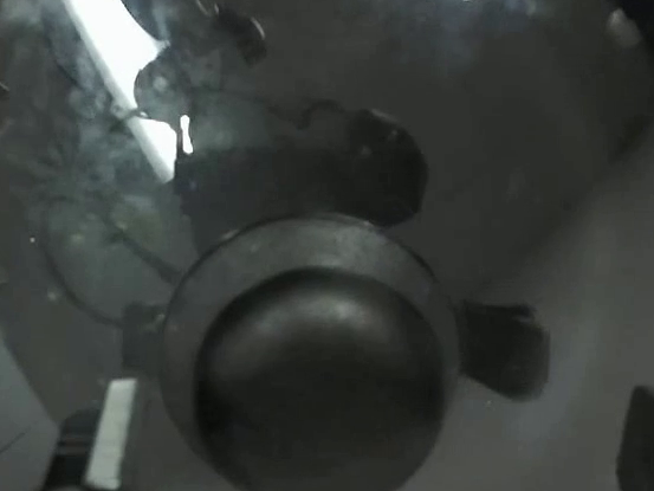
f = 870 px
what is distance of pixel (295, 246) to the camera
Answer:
It's 17 cm away.
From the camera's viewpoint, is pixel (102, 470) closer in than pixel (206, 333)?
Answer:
yes
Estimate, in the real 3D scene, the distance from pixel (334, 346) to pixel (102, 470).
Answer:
They're about 6 cm apart.
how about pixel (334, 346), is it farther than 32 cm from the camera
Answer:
no
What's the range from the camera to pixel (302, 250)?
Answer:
It's roughly 17 cm from the lens.
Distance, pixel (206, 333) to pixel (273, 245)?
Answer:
roughly 2 cm
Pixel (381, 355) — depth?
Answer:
Looks like 16 cm.
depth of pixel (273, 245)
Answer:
Roughly 17 cm.
